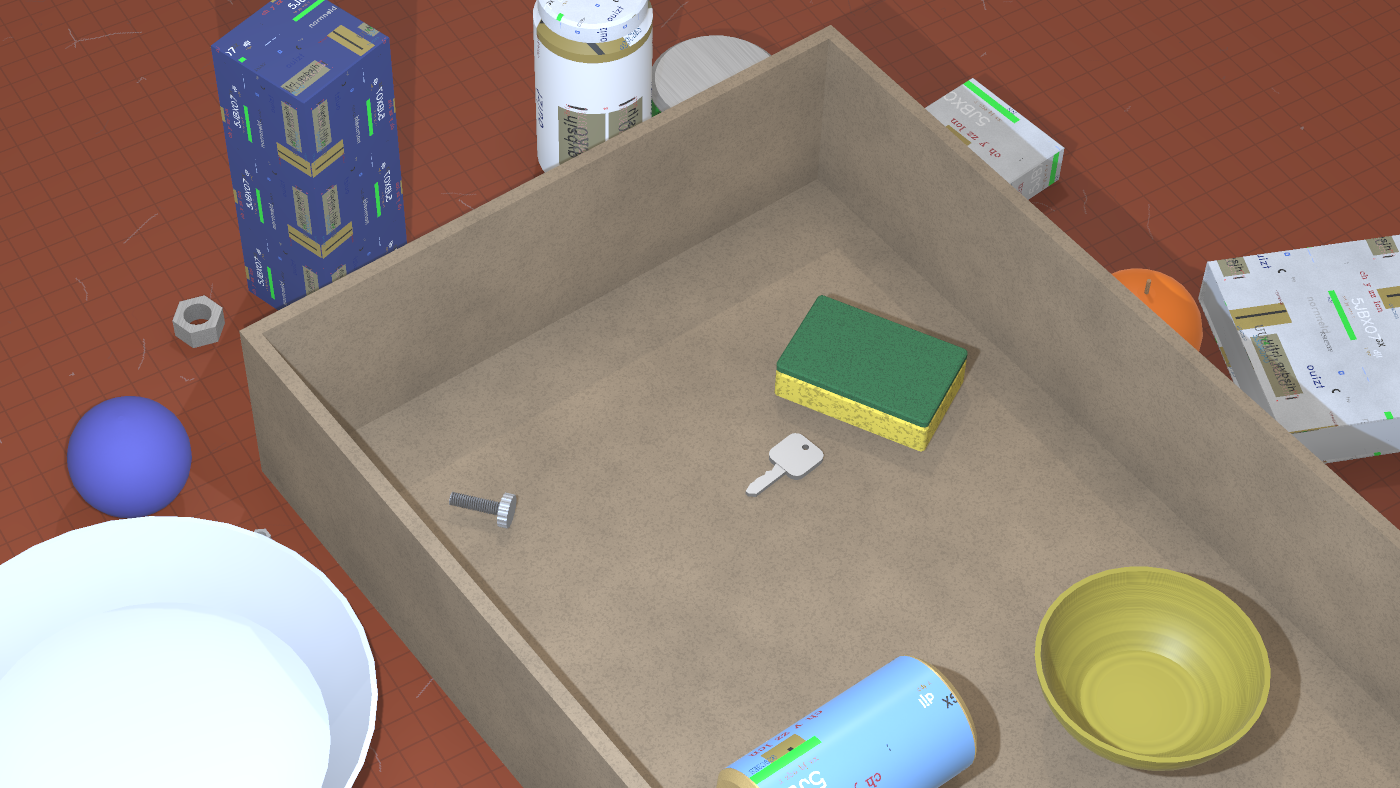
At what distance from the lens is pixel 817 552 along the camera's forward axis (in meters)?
1.520

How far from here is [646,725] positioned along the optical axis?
4.747ft

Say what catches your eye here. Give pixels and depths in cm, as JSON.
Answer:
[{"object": "bolt", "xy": [488, 506], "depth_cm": 152.0}, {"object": "key", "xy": [788, 462], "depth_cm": 155.5}]

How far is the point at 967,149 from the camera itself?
61.25 inches

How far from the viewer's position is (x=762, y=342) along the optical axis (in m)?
1.616

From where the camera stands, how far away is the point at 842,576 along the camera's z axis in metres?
1.511

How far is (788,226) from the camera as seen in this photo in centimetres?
167.5

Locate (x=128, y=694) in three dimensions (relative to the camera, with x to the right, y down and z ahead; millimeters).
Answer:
(-299, 157, 1451)

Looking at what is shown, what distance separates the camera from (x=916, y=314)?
64.26 inches

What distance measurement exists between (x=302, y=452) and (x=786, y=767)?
0.315 meters

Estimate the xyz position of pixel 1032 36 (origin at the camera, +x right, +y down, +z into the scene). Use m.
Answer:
(0.215, -0.231, 1.790)

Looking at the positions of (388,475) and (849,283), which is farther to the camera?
(849,283)

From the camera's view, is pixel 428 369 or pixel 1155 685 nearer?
pixel 1155 685

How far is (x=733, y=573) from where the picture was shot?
59.46 inches

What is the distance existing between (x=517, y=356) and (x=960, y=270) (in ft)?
0.859

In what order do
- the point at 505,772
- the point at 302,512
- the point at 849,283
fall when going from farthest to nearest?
the point at 849,283, the point at 302,512, the point at 505,772

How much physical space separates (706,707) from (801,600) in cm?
8.6

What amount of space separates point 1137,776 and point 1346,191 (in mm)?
457
